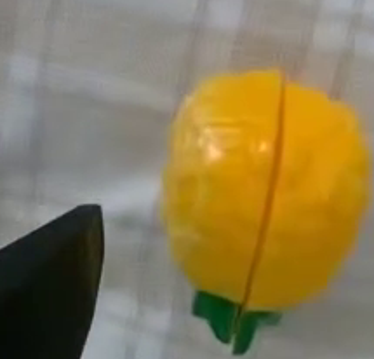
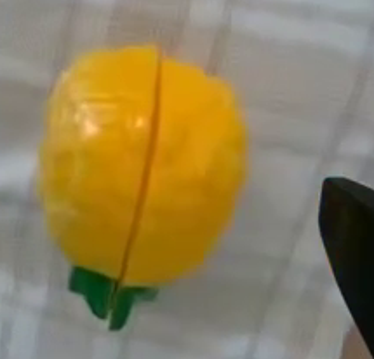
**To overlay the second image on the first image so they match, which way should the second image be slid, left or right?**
right

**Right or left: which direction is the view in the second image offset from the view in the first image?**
right

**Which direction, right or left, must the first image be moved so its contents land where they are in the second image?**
left

